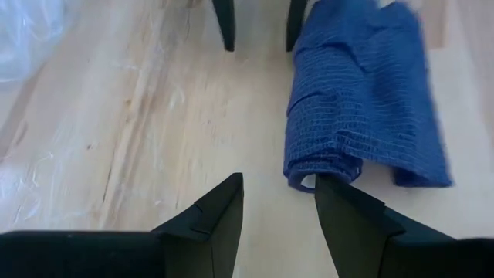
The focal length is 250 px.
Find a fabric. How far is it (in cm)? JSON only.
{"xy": [360, 116], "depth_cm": 10.7}
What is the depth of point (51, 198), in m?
0.161
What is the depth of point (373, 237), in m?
0.060
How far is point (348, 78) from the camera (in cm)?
11.7
